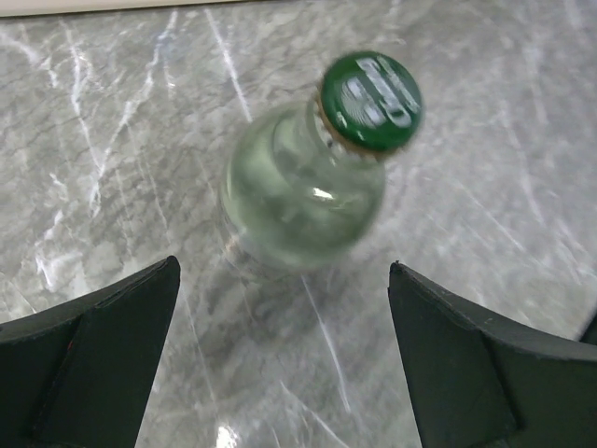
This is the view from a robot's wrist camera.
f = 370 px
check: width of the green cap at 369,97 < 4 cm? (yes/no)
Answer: yes
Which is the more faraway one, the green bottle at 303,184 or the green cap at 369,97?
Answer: the green bottle
